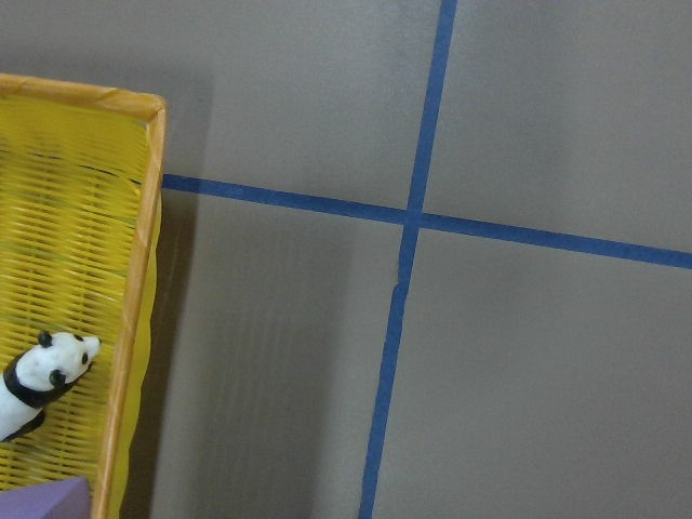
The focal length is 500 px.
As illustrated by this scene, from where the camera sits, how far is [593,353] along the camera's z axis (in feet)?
1.056

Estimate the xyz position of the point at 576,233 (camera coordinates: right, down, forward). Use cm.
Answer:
(14.8, -1.6, 32.3)

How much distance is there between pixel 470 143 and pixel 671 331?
0.176m

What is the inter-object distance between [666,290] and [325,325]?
220mm

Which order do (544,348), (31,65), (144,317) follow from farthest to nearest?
(31,65) → (544,348) → (144,317)

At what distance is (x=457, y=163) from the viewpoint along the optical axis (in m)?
0.328

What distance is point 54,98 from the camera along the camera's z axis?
275mm

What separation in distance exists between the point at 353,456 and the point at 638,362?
194 mm

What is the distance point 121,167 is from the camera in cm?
32.1

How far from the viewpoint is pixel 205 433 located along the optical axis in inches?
13.29

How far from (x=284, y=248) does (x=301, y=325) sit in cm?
5.3

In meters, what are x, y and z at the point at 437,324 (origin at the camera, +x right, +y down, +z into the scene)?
(0.059, 0.044, 0.329)

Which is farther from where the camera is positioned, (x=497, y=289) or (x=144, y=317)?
(x=497, y=289)

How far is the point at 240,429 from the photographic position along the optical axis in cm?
33.6

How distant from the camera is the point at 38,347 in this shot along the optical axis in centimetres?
28.8

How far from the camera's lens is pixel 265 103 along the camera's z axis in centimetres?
33.6

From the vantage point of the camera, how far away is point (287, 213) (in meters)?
0.335

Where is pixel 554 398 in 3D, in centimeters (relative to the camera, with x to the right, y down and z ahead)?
(13.4, 9.1, 32.3)

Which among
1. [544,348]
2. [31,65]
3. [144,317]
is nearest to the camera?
[144,317]

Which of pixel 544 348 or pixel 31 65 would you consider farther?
pixel 31 65

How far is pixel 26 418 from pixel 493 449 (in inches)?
11.40

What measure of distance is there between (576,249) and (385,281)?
0.125 metres
